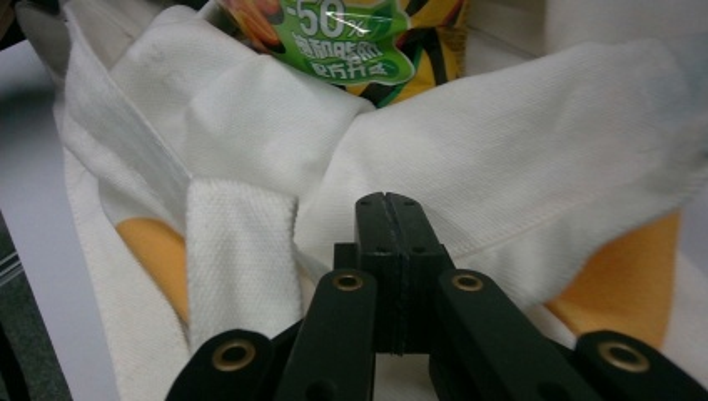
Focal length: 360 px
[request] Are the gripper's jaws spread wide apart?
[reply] No, the jaws are closed together.
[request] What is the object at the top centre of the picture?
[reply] It is a colourful, shiny snack-style packet with a green label and Chinese writing.
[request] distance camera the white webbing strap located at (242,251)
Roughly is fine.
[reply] 103 millimetres
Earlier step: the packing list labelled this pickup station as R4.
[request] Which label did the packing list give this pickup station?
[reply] R4
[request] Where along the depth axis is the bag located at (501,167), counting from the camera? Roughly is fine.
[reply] 111 millimetres
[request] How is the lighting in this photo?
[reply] Fairly dim, with darker corners
